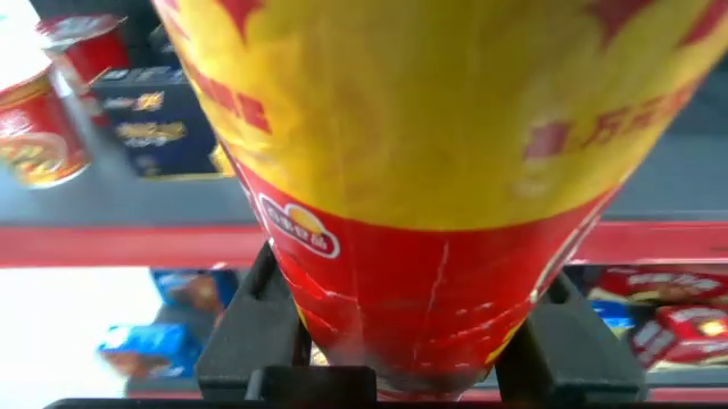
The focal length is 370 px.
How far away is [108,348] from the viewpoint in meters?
0.573

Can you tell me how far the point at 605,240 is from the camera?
30.1 centimetres

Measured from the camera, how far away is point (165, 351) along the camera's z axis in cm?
56.2

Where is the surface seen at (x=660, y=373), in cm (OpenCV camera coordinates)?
(49.9, 27.2, 62.8)

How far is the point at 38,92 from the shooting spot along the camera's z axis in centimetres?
29.9

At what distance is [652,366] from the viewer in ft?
2.021

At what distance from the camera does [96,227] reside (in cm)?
29.8

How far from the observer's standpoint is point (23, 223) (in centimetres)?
29.7

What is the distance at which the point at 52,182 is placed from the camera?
1.060 ft

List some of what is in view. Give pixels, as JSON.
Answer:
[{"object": "chip can", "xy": [455, 125]}]

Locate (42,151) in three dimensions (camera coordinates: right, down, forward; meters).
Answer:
(-0.273, -0.051, 0.315)
